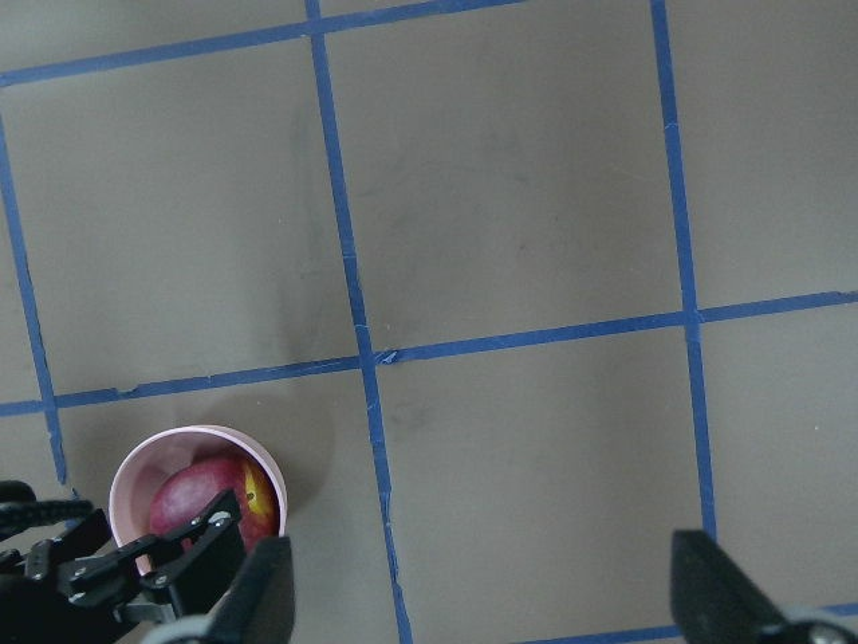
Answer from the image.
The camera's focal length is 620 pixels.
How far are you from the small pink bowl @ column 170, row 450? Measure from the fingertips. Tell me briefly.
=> 35.5 centimeters away.
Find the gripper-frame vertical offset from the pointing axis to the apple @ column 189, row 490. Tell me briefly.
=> Move the gripper 7.9 centimeters down.
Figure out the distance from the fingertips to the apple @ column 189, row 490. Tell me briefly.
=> About 31.1 centimeters.
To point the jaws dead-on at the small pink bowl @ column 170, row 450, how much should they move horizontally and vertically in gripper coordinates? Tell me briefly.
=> Shift 20.4 centimeters left and 6.3 centimeters down.
